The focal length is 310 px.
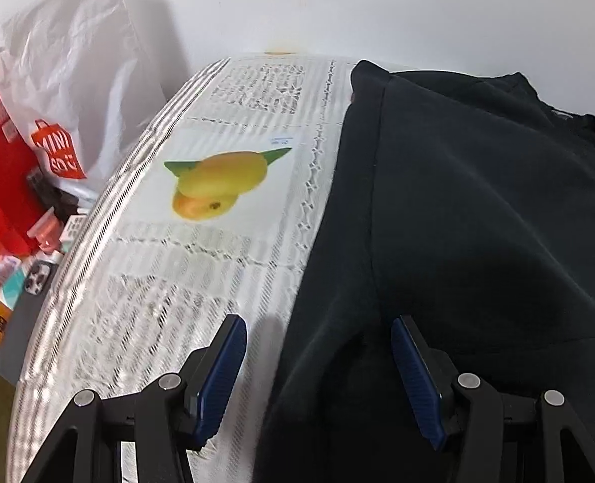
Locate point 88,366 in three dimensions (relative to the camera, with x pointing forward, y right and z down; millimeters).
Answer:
(116, -102, 60)

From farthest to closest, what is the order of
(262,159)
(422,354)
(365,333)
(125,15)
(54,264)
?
(54,264) > (125,15) > (262,159) > (365,333) > (422,354)

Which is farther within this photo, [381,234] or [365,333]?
[381,234]

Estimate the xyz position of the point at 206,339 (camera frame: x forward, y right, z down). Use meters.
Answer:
(0.128, -0.041, 0.043)

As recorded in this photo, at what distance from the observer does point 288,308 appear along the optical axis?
0.138 meters

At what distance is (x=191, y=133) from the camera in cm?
21.4

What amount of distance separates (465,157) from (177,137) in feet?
0.671

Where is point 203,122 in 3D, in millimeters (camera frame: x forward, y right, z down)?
(222, -75, -93)

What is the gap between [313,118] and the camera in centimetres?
22.5

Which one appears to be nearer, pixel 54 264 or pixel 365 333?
pixel 365 333

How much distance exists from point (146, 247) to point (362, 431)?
0.454 ft

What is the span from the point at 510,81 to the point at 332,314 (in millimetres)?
343

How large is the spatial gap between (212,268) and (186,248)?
20 millimetres

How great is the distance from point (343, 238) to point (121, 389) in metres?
0.129

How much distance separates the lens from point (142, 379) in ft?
0.379

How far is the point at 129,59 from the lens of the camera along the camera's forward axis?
0.904ft

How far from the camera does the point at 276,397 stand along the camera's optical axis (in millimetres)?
114

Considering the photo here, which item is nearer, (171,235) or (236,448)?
(236,448)

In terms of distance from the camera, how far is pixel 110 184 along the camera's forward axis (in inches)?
7.42

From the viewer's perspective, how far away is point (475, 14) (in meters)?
0.228

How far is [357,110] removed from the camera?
0.670 feet

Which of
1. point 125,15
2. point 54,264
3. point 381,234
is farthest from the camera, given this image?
point 54,264

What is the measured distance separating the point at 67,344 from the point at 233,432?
99 mm
